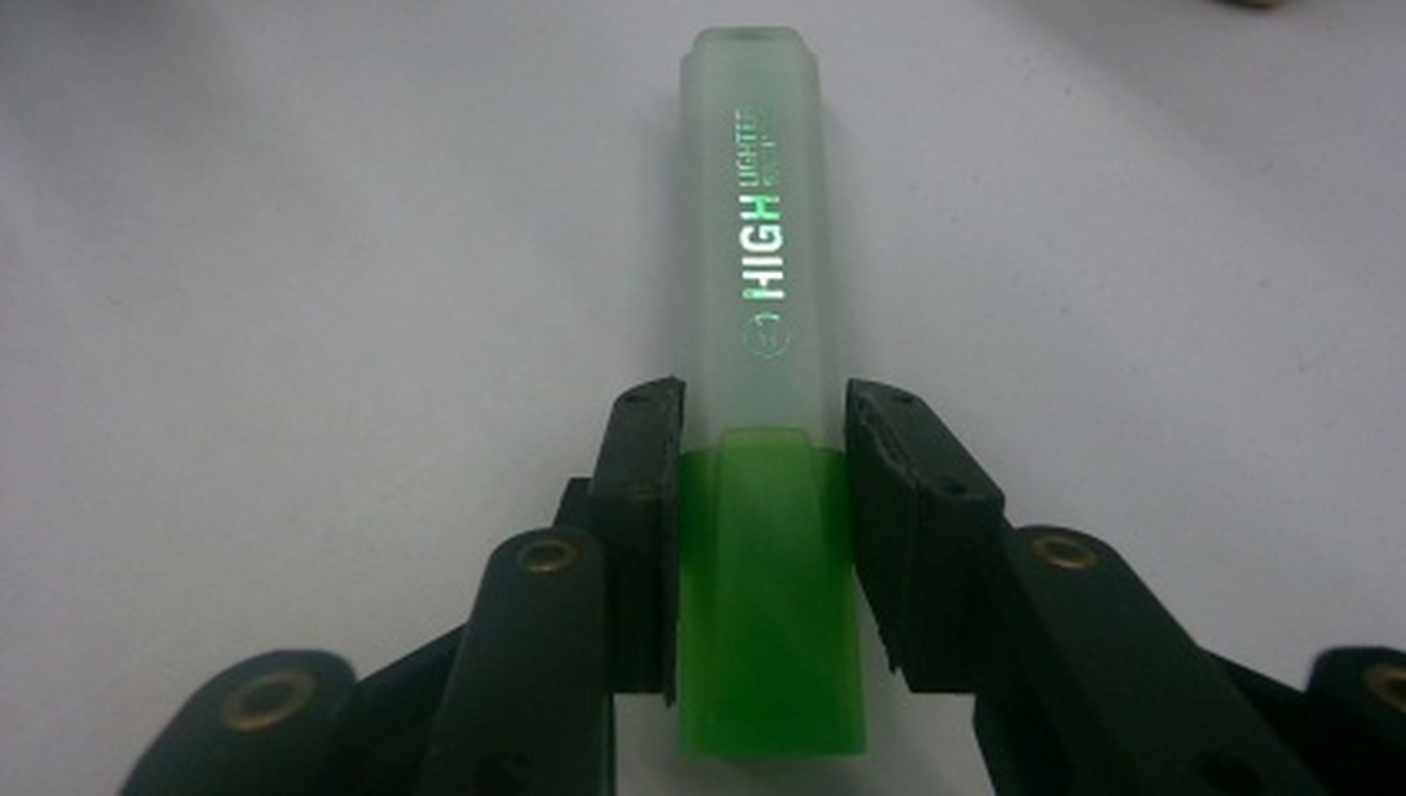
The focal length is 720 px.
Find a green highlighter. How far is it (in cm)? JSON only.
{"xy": [767, 638], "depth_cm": 7.8}
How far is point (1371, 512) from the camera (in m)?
0.116
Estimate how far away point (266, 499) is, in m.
0.117
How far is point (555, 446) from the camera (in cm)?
12.0
